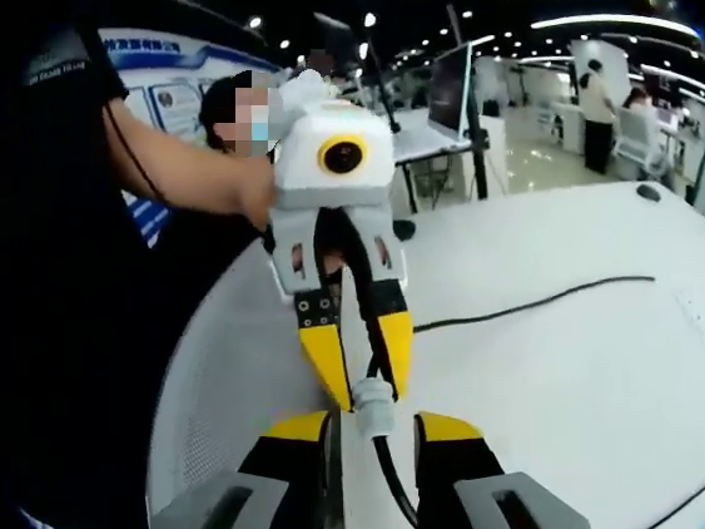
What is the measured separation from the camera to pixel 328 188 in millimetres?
156

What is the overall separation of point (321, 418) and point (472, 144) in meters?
0.72

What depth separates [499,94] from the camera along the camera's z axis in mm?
3743

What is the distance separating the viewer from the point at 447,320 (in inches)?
13.30

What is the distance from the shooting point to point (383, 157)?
147 mm

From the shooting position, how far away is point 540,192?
0.55m

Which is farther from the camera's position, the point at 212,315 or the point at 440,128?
the point at 440,128

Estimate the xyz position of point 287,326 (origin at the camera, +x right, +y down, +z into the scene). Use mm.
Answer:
(-89, 83, 347)

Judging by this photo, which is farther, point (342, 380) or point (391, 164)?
point (391, 164)

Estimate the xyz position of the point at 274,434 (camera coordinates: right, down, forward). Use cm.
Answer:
(-2.8, 5.9, 7.6)

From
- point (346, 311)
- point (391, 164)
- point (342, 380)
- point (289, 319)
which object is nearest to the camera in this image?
point (342, 380)

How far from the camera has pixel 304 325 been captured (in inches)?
5.36

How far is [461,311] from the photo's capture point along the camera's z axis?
34.5cm

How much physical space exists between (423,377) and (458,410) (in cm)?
6.0

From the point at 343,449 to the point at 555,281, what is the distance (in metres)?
0.38

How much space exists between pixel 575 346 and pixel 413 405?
0.717ft

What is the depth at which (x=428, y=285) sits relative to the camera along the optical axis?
40.9cm

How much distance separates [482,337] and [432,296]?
0.11 meters

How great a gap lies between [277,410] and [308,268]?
0.674 feet

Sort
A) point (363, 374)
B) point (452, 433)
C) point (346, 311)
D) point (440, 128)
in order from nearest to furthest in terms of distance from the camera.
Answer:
point (452, 433)
point (363, 374)
point (346, 311)
point (440, 128)

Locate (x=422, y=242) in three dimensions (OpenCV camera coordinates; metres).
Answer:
(0.138, -0.045, 0.512)

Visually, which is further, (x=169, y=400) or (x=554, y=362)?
(x=554, y=362)

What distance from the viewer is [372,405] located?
0.362 ft
